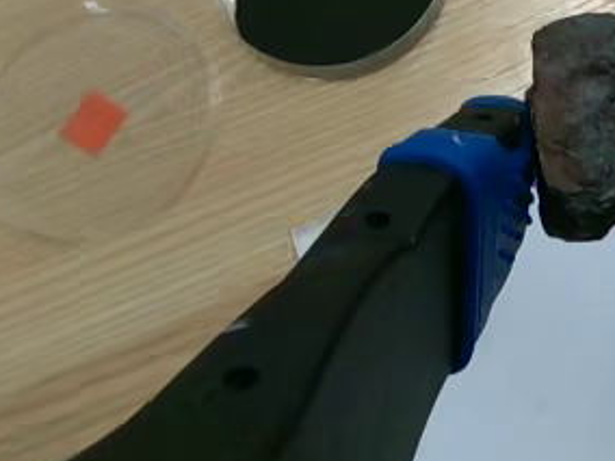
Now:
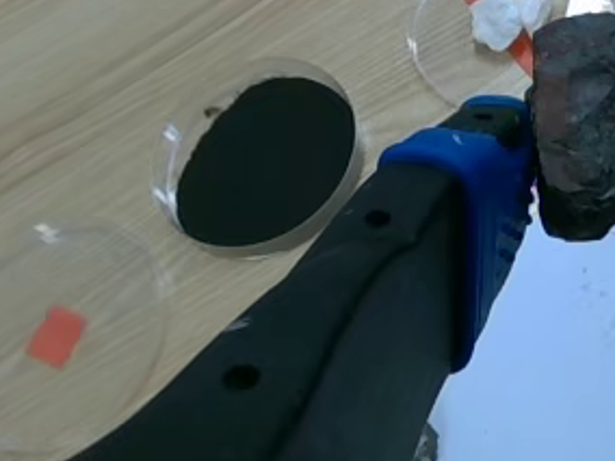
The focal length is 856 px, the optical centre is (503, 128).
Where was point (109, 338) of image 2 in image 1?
[149, 136]
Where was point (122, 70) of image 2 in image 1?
out of view
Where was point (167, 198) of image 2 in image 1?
out of view
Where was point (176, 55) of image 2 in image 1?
out of view
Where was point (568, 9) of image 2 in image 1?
out of view
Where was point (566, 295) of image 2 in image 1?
out of view
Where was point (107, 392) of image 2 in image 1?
[142, 192]
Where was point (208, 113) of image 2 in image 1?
out of view
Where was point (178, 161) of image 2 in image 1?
out of view
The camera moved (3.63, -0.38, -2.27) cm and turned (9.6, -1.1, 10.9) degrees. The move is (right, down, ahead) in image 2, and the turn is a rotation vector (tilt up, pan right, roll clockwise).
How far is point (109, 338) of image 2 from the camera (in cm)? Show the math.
Same point in image 1: (149, 136)
Lens distortion: small
Without the rotation = (149, 136) rotated by (-9.6, 1.1, -10.9) degrees = (182, 346)
Disparity in x = 182 - 109 = 73 px
Pixels from centre = 182 - 503 = -321 px
Depth = (focal length × move right - pixels from centre × move ahead) / disparity = (856 × 3.63 - (-321) × (-2.27)) / 73 = (3107.28 - 728.67) / 73 = 2378.61 / 73 = 32.6 cm
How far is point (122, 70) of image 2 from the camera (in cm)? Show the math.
Same point in image 1: out of view, so can't triangulate
Depth ≈ 37.9 cm
